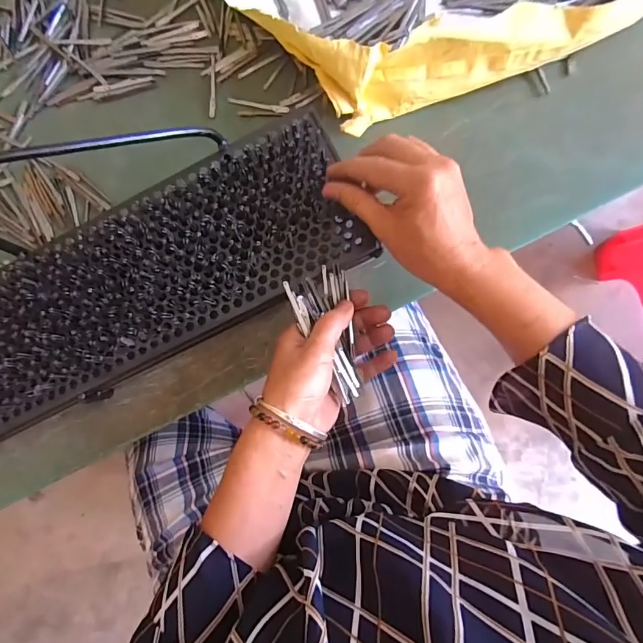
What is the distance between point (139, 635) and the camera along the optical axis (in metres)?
0.278

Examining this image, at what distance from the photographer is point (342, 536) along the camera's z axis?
12.14 inches

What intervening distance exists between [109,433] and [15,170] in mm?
316

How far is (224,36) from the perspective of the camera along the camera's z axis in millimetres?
452

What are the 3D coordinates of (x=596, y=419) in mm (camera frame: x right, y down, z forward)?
(174, 64, 296)

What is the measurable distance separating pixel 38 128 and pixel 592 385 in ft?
1.912

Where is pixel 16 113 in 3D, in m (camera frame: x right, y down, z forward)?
(-0.353, -0.239, 0.444)

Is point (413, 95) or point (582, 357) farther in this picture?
point (413, 95)

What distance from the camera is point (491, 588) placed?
0.247m

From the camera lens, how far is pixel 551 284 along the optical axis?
1067 millimetres

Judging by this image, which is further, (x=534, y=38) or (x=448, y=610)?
(x=534, y=38)

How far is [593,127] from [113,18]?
1.717ft

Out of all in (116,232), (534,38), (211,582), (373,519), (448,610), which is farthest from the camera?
(534,38)

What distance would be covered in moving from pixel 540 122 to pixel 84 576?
131.7 cm

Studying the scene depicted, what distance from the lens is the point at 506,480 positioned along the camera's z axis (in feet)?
3.590

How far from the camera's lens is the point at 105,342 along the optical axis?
349 millimetres

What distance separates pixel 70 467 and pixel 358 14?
55.7cm

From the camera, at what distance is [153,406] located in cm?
41.1

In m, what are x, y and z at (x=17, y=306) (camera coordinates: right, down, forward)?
(-0.272, -0.013, 0.341)

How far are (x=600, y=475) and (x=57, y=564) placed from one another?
120.8 centimetres

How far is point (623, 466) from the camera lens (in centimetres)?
29.3

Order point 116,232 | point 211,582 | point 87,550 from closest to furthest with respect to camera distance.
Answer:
point 211,582 < point 116,232 < point 87,550
